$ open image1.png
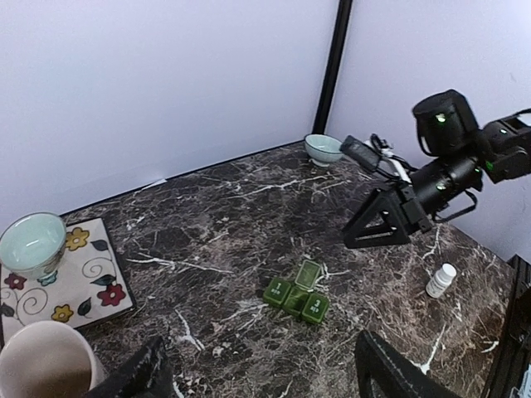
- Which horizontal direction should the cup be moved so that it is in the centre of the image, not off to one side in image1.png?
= right
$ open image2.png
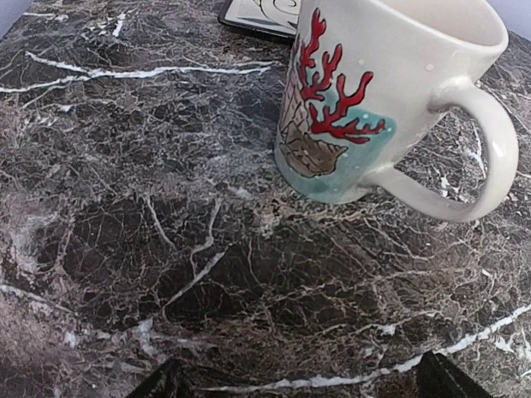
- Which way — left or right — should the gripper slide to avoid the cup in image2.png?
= left
